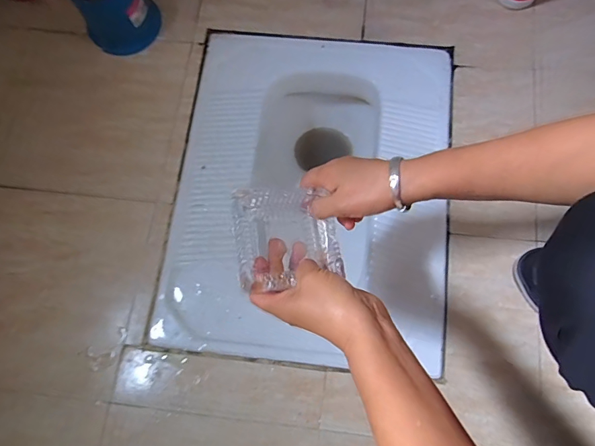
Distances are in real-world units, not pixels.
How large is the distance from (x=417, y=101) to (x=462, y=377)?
44.7 centimetres

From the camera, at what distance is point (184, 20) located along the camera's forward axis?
0.75 metres

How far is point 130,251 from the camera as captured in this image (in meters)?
0.66

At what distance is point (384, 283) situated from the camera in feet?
2.03

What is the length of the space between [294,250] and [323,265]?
0.03 metres

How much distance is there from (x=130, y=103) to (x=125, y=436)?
523 mm

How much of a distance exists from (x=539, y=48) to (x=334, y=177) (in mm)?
532

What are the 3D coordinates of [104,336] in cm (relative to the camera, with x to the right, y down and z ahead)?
(-28.6, 17.0, 63.1)

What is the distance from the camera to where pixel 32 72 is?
2.467 ft

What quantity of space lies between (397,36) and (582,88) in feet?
1.06

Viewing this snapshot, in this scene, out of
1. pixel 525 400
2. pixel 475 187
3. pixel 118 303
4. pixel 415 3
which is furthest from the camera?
pixel 415 3

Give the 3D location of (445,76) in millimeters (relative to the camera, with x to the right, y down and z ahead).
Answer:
(256, -254, 692)

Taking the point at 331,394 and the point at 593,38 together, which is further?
the point at 593,38

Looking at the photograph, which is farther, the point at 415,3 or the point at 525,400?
the point at 415,3

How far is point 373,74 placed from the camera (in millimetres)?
705

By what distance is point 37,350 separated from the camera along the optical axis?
63.2cm

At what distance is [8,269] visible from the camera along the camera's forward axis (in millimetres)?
659

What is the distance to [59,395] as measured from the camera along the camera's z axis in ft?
2.00

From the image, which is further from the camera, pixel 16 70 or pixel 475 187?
pixel 16 70

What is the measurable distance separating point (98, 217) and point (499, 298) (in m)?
0.63

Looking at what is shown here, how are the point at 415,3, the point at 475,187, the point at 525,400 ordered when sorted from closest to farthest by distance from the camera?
the point at 475,187 < the point at 525,400 < the point at 415,3

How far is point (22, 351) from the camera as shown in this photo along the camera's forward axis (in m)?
0.63

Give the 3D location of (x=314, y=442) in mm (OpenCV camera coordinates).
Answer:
(24, 304, 566)
